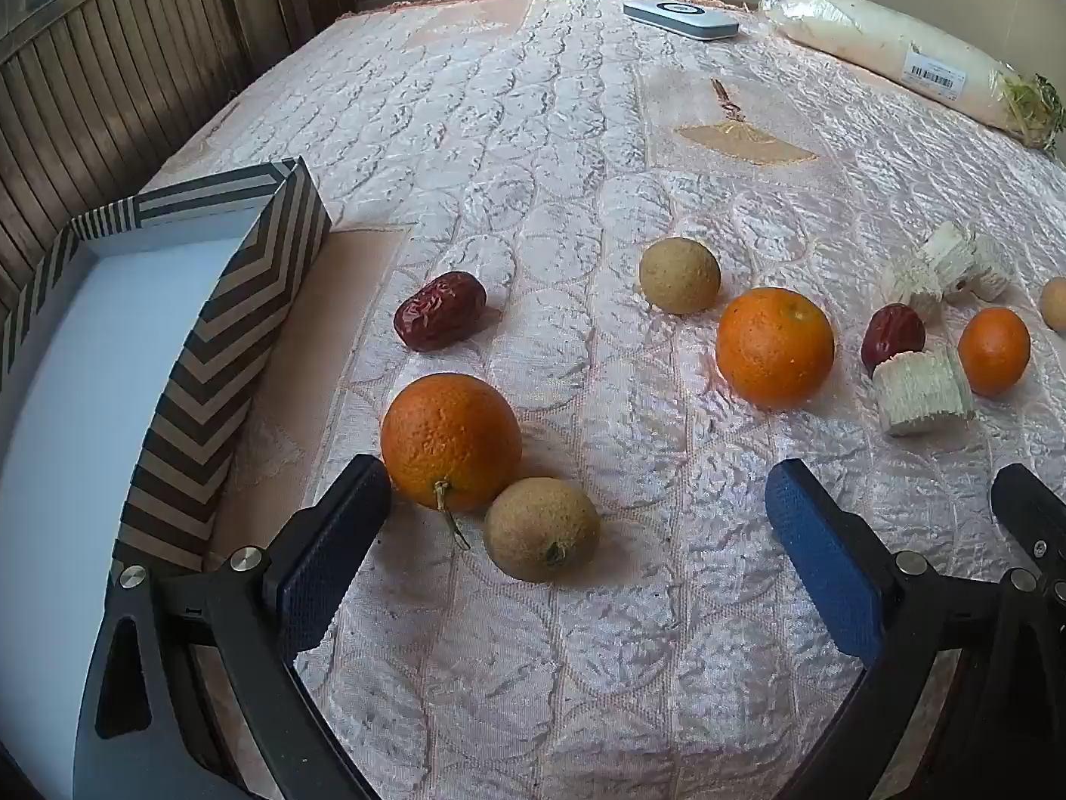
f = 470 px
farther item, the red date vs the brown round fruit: the red date
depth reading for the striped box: 11.2 centimetres
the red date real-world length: 2.9 centimetres
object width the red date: 2.0 centimetres
